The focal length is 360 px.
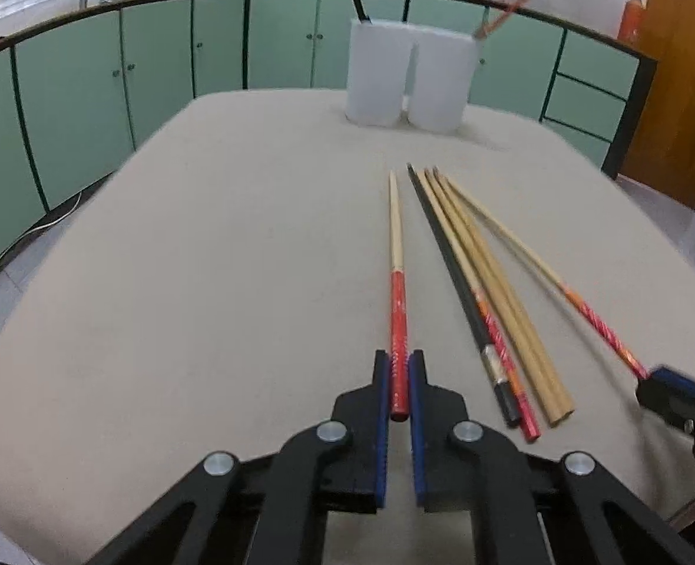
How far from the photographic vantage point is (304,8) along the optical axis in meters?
1.491

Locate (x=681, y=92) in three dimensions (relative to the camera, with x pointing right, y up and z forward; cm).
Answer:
(195.9, 116.5, 124.1)

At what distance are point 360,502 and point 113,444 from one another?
0.125m

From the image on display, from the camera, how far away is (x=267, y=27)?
163.0 centimetres

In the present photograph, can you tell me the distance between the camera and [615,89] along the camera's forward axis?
3.705ft

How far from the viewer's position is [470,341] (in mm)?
173

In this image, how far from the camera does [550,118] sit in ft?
4.525

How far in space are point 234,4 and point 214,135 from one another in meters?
1.843

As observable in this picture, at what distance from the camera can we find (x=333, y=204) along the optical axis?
0.857ft

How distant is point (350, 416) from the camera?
84 millimetres

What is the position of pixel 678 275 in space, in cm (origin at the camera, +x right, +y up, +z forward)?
(29.4, 0.5, 22.4)

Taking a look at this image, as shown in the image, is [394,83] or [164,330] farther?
[394,83]

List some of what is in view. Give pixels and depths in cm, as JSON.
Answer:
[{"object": "wooden chopstick", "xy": [396, 241], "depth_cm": 20.6}, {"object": "beige table", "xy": [189, 301], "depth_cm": 18.6}]

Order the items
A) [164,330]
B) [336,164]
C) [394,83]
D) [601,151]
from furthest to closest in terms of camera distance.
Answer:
[601,151] > [394,83] > [336,164] > [164,330]

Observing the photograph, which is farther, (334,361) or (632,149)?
(632,149)

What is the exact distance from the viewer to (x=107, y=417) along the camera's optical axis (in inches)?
5.17

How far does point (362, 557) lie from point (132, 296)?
177 millimetres
